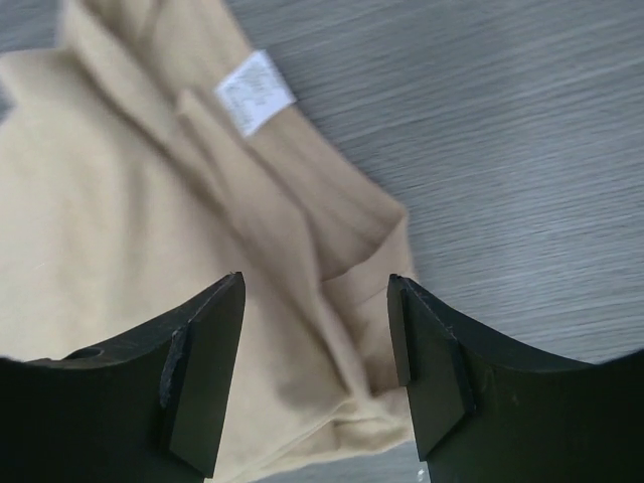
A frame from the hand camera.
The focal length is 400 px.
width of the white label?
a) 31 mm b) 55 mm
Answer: a
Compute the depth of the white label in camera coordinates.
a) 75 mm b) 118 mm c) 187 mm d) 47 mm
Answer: c
